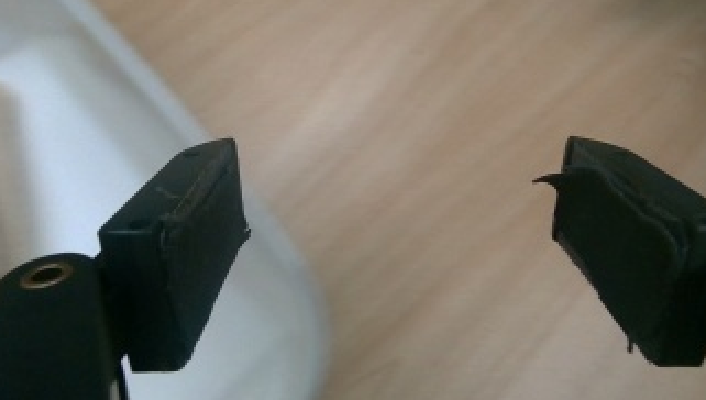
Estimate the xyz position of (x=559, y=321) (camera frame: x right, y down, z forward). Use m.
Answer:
(0.095, 0.056, 0.218)

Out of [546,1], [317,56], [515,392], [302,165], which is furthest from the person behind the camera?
[546,1]

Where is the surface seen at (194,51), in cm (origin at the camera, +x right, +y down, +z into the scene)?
(-8.6, -8.1, 26.0)

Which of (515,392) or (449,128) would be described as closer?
(515,392)

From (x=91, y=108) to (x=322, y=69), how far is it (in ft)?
0.39

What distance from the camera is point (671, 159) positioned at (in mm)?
259

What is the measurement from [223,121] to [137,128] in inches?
1.59

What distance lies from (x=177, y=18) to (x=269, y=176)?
11.4 cm

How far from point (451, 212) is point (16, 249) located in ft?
0.63

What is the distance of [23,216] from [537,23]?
29.6cm

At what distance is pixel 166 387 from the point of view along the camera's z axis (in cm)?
19.3

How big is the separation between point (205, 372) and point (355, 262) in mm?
77

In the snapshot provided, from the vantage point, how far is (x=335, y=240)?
224mm

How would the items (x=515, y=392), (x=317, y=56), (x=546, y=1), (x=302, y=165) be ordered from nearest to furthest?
(x=515, y=392) → (x=302, y=165) → (x=317, y=56) → (x=546, y=1)

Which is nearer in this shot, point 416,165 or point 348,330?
point 348,330

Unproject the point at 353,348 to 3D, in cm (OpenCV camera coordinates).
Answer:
(0.0, 6.3, 20.5)

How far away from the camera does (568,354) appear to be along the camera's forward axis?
212mm

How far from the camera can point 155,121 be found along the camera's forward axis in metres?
0.24

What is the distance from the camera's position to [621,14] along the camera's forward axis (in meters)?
0.30

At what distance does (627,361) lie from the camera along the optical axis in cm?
21.3

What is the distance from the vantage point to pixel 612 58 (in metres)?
0.29

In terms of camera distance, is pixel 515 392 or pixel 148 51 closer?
pixel 515 392

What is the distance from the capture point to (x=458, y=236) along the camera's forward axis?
23.0 cm
